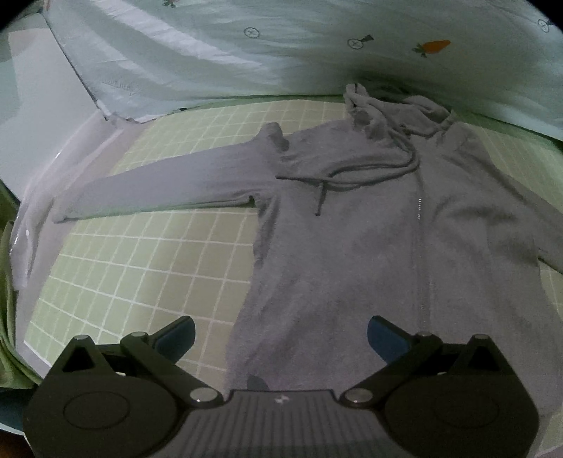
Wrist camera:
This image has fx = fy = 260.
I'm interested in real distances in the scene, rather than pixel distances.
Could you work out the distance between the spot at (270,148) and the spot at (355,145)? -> Approx. 5.1 inches
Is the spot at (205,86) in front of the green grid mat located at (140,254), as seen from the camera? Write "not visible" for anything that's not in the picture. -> Nope
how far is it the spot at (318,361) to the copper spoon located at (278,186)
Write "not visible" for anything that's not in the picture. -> not visible
